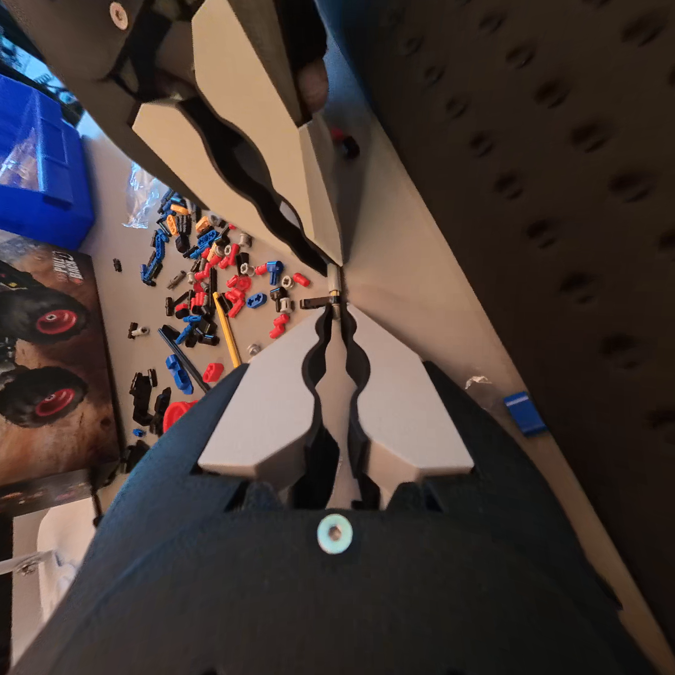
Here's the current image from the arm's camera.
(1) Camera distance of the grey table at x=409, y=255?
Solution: Approximately 13.8 centimeters
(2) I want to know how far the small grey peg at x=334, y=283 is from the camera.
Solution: Approximately 15.0 centimeters
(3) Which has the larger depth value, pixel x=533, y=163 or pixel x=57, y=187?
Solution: Pixel x=57, y=187
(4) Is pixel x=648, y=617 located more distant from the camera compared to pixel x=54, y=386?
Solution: No
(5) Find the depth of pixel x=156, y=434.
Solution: Approximately 23.7 centimeters
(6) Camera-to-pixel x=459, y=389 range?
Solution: Approximately 8.4 centimeters
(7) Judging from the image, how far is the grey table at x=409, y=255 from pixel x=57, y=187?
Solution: Approximately 41.5 centimeters
